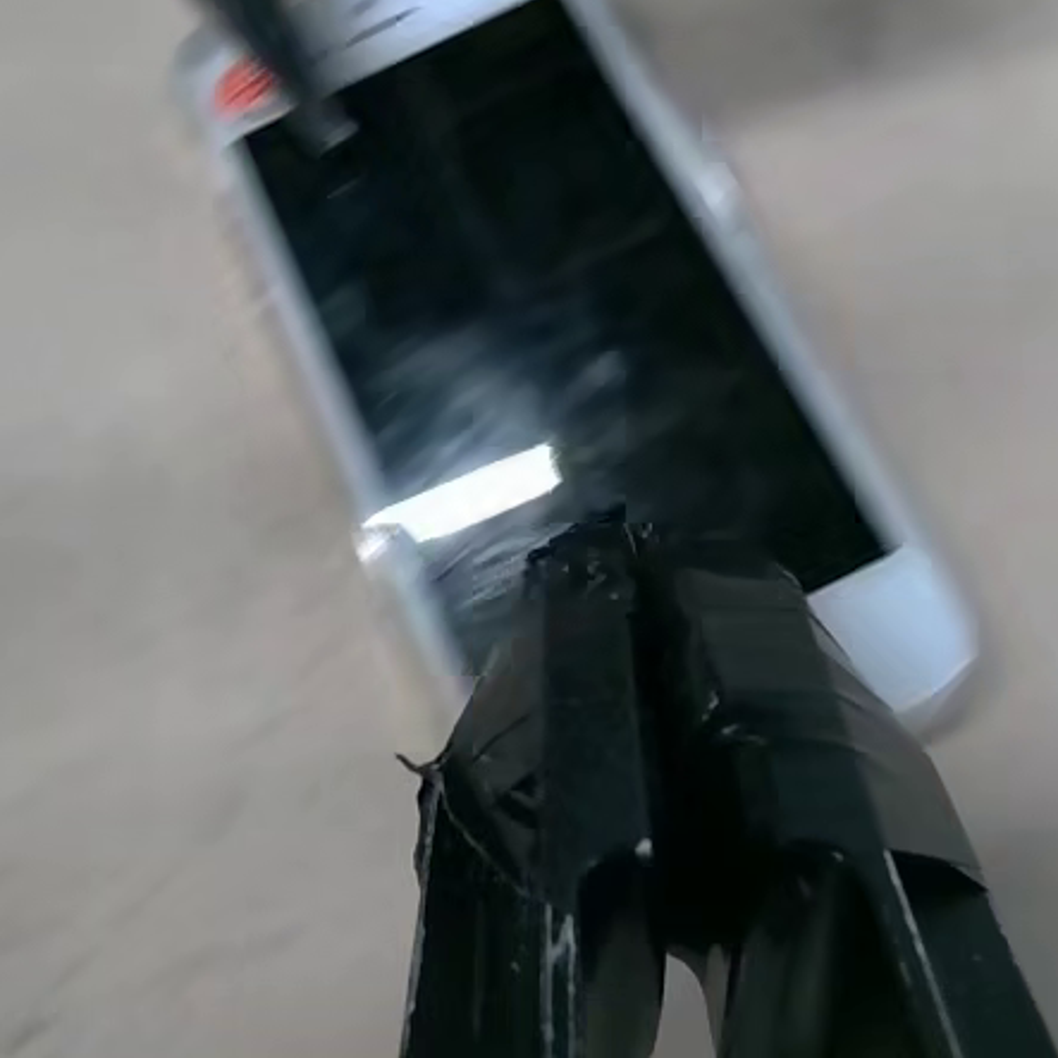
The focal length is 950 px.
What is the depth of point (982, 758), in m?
0.099
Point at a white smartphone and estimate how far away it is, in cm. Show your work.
Position in the image: (540, 330)
Opposite edges: (352, 490), (766, 266)
Apparent size = √((766 - 352)² + (490 - 266)²) = 471 px
Physical size ≈ 5.7 cm
Depth = focal length × physical size / apparent size = 950 × 5.7 / 471 = 11.5 cm
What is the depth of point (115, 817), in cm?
9.7
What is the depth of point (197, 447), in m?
0.110
